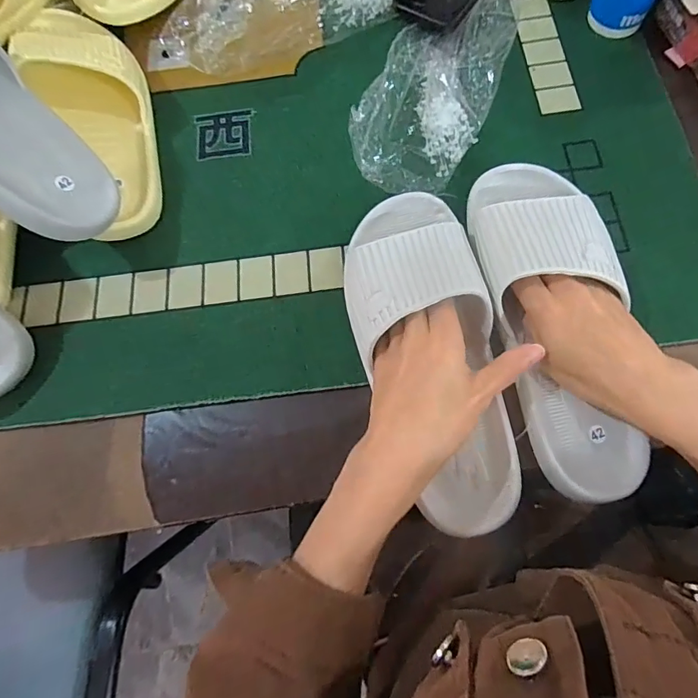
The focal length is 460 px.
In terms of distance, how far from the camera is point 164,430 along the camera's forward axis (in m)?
0.392

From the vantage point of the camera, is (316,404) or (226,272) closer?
(316,404)

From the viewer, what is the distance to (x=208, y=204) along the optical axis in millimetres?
439

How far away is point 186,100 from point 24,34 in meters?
0.137

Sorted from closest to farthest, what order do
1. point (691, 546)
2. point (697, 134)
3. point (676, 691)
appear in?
point (676, 691)
point (691, 546)
point (697, 134)

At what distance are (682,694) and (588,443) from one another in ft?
0.530

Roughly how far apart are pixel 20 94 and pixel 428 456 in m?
0.413

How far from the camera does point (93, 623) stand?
57.9cm

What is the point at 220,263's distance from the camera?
0.418m

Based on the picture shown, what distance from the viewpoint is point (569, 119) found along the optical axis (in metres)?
0.399

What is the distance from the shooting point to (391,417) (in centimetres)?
28.4

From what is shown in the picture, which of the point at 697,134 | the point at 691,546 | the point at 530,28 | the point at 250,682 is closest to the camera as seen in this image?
the point at 250,682

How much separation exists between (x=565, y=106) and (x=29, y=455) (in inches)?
21.55

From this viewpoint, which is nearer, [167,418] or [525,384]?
[525,384]

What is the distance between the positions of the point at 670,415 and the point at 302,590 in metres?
0.238

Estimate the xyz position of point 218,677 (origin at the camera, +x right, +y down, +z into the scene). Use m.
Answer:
(-0.068, 0.177, 0.283)

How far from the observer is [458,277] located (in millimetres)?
307

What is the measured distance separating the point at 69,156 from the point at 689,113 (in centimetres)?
54.8

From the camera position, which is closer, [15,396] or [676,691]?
[676,691]

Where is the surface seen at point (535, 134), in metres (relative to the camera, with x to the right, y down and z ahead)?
(0.176, -0.202, 0.395)

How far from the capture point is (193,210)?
0.439m

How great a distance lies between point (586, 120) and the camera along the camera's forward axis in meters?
0.398

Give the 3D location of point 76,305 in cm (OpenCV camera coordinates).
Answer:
(-23.1, -4.1, 42.9)
